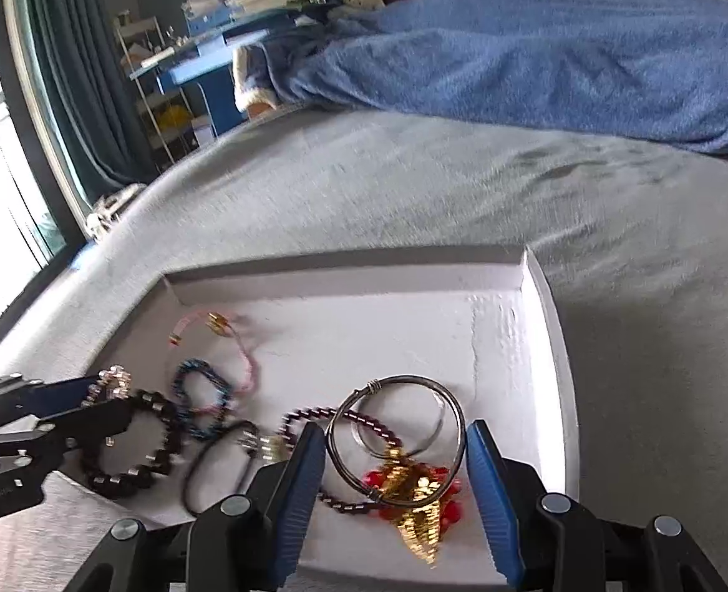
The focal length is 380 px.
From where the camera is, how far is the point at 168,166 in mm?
1848

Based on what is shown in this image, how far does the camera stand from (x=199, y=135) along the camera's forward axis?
1.742 meters

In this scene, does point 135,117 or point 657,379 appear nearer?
point 657,379

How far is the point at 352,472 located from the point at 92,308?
0.361 metres

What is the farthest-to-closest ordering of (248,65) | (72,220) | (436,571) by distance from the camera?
1. (72,220)
2. (248,65)
3. (436,571)

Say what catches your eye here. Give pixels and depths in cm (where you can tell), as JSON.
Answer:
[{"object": "shallow grey tray", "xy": [553, 367], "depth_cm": 15.5}, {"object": "thin silver bangle", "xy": [400, 429]}]

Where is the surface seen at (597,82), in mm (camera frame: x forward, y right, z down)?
(525, 408, -405)

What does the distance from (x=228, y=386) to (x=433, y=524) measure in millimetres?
149

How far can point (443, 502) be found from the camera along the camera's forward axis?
0.135 meters

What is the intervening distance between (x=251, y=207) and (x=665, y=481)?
478 millimetres

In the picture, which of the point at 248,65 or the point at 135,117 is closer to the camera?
the point at 248,65

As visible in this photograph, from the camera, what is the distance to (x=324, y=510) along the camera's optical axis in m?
0.153

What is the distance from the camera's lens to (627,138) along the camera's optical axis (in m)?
0.521

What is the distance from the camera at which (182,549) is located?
62 millimetres

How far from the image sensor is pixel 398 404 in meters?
0.190

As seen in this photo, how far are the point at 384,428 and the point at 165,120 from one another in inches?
85.73

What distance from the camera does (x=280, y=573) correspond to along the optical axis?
0.193 feet

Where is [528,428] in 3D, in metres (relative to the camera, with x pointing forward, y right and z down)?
(0.162, 0.077, 0.062)
